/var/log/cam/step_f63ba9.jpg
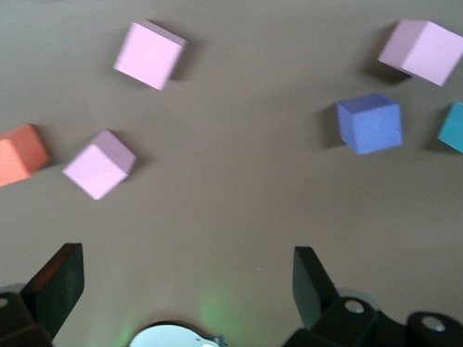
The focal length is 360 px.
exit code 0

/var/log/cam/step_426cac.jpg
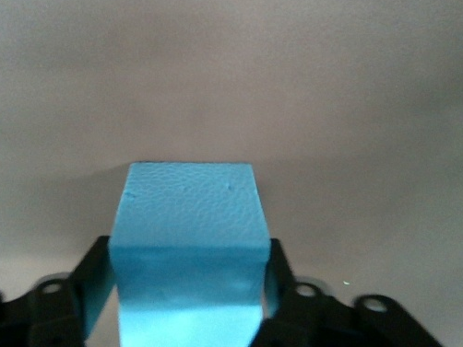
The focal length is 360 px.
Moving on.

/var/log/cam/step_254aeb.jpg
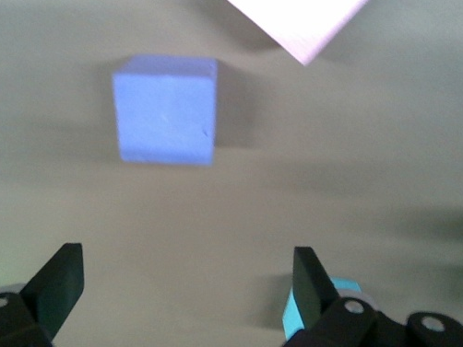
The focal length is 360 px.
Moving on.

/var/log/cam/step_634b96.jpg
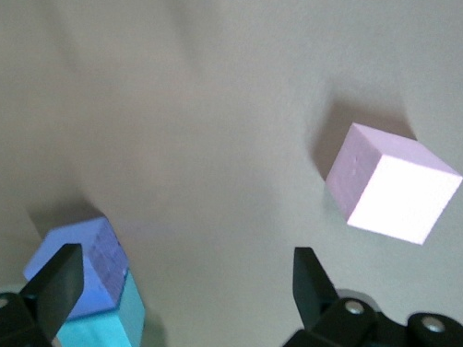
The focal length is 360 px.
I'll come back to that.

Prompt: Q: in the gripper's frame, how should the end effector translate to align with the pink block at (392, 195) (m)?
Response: Right 0.136 m, up 0.009 m.

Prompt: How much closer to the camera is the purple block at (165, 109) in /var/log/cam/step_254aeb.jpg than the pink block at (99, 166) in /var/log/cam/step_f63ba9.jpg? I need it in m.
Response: 0.249 m.

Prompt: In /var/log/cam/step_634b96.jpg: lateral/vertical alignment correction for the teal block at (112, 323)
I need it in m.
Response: Left 0.079 m, down 0.124 m.

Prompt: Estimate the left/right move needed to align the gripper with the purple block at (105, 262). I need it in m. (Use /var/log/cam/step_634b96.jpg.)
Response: Left 0.084 m.

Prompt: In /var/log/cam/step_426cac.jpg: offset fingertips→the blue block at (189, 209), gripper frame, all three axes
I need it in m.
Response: Right 0.002 m, up 0.032 m, back 0.019 m.

